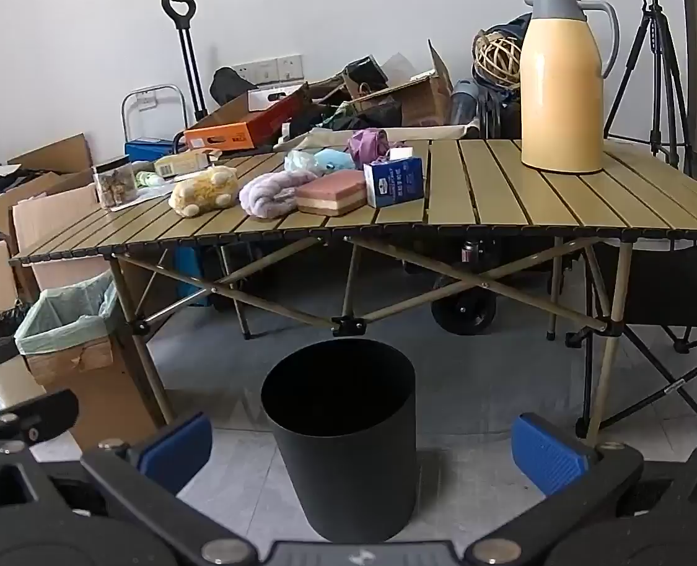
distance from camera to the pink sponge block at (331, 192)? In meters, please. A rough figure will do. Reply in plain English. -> Along the camera's viewing axis, the pink sponge block at (331, 192) is 0.55 m out.
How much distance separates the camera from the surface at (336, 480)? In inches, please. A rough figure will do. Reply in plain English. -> In camera coordinates, the surface at (336, 480) has a depth of 23 in.
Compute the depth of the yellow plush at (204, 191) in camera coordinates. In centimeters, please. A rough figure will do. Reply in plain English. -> From where the picture was taken, the yellow plush at (204, 191) is about 65 cm away.
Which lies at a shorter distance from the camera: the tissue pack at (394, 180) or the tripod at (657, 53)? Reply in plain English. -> Of the tripod at (657, 53) and the tissue pack at (394, 180), the one nearer the lens is the tissue pack.
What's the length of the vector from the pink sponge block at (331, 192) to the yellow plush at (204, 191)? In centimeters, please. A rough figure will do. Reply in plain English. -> The estimated distance from the yellow plush at (204, 191) to the pink sponge block at (331, 192) is 22 cm.
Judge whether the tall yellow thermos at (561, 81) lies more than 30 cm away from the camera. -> Yep
